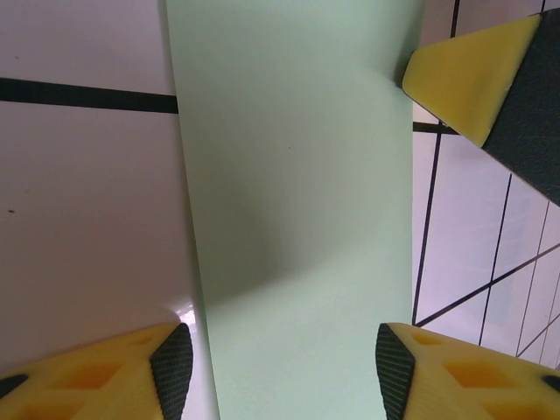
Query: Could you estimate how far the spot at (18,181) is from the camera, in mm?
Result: 65 mm
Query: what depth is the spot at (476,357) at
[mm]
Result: 70 mm
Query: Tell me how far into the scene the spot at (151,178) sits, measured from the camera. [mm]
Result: 80 mm
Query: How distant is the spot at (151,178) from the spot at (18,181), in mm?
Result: 25 mm
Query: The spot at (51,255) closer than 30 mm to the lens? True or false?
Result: false
